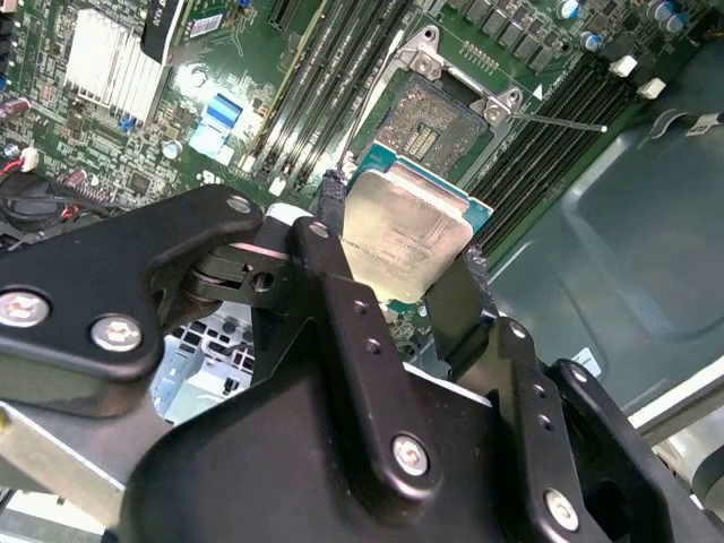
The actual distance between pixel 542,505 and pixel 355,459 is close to 0.029m.
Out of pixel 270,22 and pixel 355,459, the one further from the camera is pixel 270,22.
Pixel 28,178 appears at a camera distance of 0.276m.
